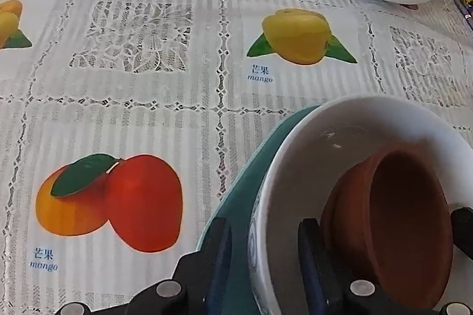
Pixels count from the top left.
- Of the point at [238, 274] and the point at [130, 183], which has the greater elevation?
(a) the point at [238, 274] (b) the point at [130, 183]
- a
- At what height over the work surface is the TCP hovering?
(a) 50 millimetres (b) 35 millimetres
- b
